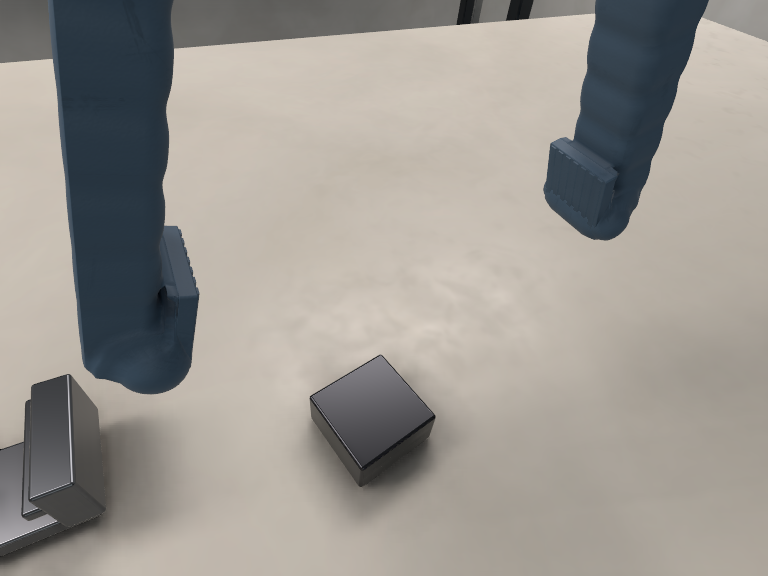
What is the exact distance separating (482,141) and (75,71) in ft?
1.878

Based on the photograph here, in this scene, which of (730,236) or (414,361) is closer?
(414,361)

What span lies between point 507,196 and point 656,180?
0.694 feet

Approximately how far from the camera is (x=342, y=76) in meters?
0.715

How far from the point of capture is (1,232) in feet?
1.361

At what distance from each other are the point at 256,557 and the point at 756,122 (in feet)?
2.994

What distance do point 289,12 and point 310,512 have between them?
3.068m

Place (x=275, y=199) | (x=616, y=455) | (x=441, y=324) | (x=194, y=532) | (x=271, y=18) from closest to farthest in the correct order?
(x=194, y=532) → (x=616, y=455) → (x=441, y=324) → (x=275, y=199) → (x=271, y=18)

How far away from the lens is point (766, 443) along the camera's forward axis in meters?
0.326

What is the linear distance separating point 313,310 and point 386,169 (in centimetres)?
23.5

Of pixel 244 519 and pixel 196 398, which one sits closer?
pixel 244 519

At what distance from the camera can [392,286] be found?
1.330 feet

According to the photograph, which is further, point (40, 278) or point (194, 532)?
point (40, 278)

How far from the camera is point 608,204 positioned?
21.3 cm

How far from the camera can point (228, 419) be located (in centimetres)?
30.7

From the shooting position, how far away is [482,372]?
1.146 ft

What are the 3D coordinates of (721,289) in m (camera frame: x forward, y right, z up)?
(0.436, 0.329, -0.001)

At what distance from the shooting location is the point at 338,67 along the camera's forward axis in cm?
73.9

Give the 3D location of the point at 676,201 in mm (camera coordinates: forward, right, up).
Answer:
(538, 352, 104)

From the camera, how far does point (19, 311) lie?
14.00 inches

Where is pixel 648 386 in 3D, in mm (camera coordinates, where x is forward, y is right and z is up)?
(352, 208, -78)

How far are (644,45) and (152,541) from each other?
1.103 ft

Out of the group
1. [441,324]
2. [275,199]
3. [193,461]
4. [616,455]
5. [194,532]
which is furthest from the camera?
[275,199]
